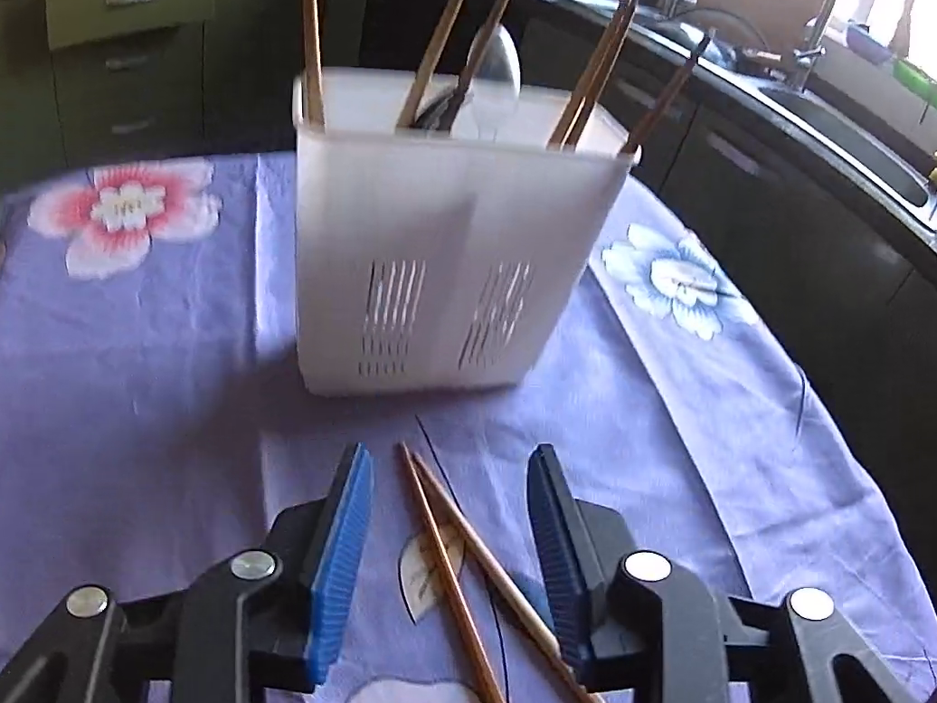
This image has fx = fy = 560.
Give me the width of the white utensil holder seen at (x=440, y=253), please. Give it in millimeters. About 133 mm, judging by the image.
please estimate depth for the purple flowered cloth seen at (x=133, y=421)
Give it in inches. 10.2 in from the camera.
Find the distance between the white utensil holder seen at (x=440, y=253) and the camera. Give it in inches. The camera is 9.3 in from the white utensil holder seen at (x=440, y=253).
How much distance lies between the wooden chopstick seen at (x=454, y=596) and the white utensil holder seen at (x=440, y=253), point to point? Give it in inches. 6.0 in or so.
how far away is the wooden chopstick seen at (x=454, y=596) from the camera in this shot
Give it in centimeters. Roughly 22.9 cm from the viewpoint.
